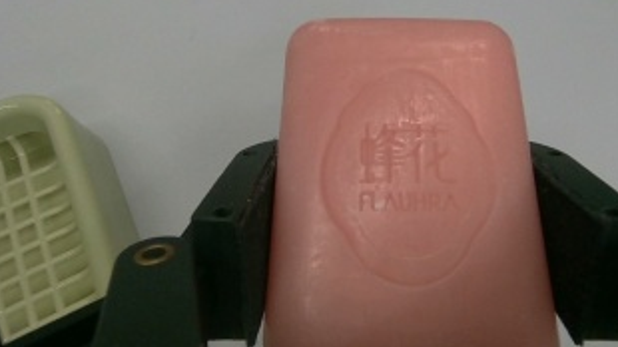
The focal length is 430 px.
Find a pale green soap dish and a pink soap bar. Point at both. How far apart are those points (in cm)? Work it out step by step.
Pale green soap dish: pixel (32, 230), depth ≈ 15.9 cm
Pink soap bar: pixel (411, 302), depth ≈ 7.2 cm
Difference across the image ≈ 12.8 cm
Depth difference = 15.9 - 7.2 = 8.7 cm
Total distance = √(difference across the image² + depth difference²) = √(12.8² + 8.7²) = 15.5 cm
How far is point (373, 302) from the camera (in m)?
0.072
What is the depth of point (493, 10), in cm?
23.6
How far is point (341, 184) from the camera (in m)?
0.079
